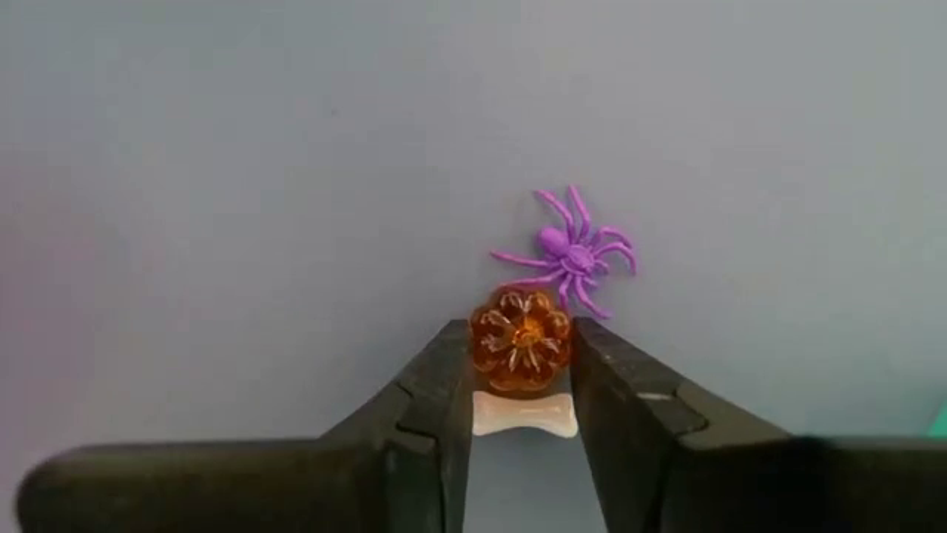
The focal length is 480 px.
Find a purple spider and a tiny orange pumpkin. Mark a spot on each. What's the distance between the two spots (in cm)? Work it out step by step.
Purple spider: at (574, 253), depth ≈ 11.0 cm
Tiny orange pumpkin: at (521, 335), depth ≈ 10.1 cm
Difference across the image ≈ 2.2 cm
Depth difference = 11.0 - 10.1 = 0.9 cm
Distance = sqrt(difference across the image^2 + depth difference^2) = sqrt(2.2^2 + 0.9^2) = 2.4 cm
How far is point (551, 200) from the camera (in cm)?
11.2
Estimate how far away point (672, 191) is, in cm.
11.4
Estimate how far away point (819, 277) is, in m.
0.115
